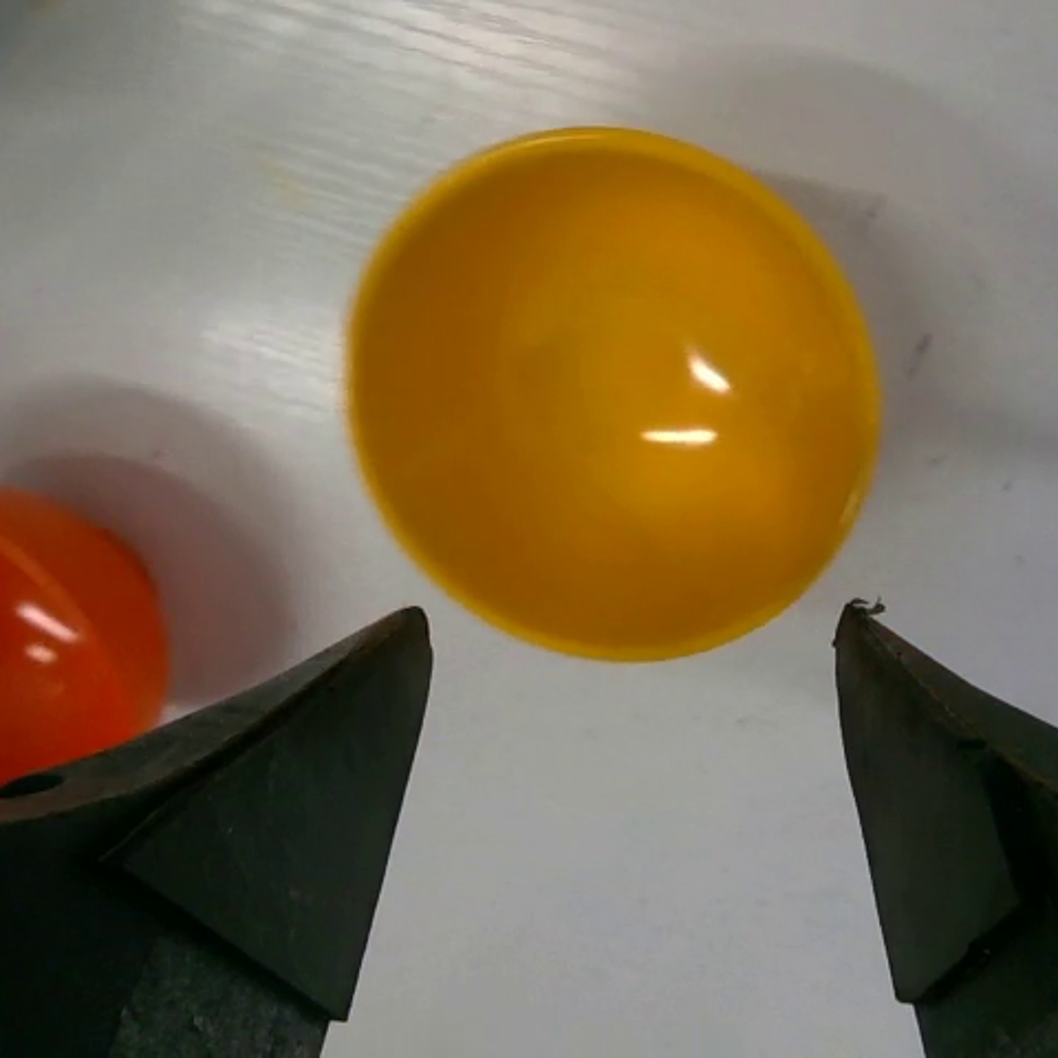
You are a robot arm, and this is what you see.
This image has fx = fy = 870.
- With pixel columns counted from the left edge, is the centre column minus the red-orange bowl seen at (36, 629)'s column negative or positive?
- Positive.
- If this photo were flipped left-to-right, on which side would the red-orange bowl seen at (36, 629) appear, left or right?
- Right.
